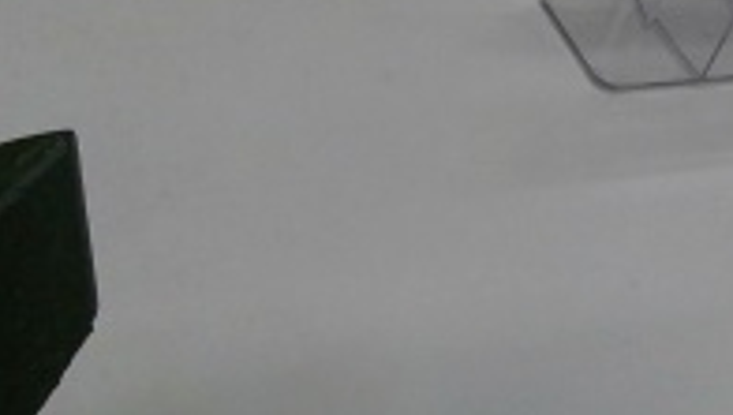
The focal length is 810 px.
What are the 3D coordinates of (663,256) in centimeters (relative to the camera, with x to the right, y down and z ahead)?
(8.8, 1.4, 23.5)

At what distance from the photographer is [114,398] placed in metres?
0.19

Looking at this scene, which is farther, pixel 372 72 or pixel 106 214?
pixel 372 72

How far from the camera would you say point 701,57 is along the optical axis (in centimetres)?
28.8

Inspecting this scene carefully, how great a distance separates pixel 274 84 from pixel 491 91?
0.07 metres

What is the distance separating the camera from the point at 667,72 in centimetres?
29.0

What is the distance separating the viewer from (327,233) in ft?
0.75

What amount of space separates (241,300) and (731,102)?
0.626 ft

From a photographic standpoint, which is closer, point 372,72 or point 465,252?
point 465,252

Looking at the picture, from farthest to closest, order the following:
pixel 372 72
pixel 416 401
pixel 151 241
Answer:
pixel 372 72 > pixel 151 241 > pixel 416 401

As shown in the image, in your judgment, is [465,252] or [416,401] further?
[465,252]

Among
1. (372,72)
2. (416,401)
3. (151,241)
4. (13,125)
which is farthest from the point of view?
(372,72)

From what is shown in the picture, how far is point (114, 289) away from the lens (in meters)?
0.21

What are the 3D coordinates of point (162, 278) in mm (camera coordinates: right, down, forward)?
(-51, 18, 212)

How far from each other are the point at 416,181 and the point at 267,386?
0.259 ft

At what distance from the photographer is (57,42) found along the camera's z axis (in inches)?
10.45

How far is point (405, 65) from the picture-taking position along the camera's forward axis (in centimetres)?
27.8

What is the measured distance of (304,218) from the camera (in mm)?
230

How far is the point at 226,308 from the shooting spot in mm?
208

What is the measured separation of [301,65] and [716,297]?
149mm

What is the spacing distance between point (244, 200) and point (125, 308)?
0.147 feet

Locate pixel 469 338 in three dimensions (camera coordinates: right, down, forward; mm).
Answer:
(27, 33, 210)

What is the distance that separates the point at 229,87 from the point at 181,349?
9.4 cm
